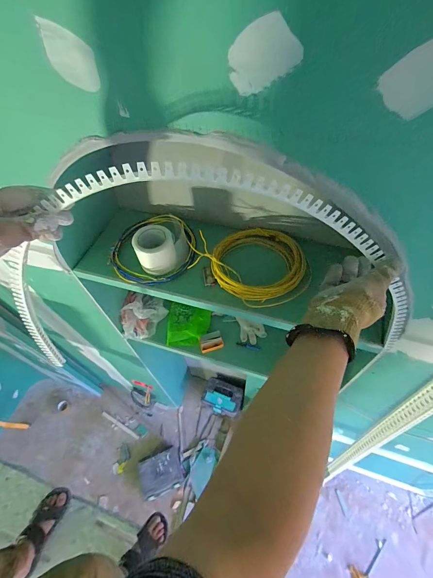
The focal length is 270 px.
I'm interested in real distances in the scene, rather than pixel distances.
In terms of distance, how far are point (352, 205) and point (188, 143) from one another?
0.25m

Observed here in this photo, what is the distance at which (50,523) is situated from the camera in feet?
3.33

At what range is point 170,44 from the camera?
34.8cm

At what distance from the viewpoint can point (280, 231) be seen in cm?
87.5

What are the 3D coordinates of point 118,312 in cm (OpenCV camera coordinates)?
(-41.2, 9.9, 115.7)

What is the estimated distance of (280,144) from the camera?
350 millimetres

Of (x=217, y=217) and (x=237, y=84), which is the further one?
(x=217, y=217)

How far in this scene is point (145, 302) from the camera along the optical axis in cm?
121.8

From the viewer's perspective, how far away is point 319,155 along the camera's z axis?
1.143 ft

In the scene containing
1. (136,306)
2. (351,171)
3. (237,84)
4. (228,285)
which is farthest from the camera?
(136,306)

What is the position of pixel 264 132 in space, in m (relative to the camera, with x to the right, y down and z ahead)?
(0.061, -0.197, 0.347)

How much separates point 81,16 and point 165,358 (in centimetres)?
221.3

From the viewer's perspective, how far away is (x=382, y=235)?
0.41 m

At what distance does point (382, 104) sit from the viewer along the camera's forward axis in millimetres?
290

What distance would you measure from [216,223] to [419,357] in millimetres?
669

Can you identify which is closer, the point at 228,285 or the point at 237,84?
the point at 237,84

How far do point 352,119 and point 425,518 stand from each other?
2.75 m

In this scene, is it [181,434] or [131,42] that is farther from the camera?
[181,434]

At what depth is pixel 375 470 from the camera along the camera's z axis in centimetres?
186.3

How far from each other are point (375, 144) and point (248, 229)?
22.59 inches

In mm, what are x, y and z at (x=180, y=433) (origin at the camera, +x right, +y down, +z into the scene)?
(-301, 1203, 2289)

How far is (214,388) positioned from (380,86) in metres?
2.24

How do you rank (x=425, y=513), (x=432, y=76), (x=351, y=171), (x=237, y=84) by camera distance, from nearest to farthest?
(x=432, y=76) < (x=237, y=84) < (x=351, y=171) < (x=425, y=513)
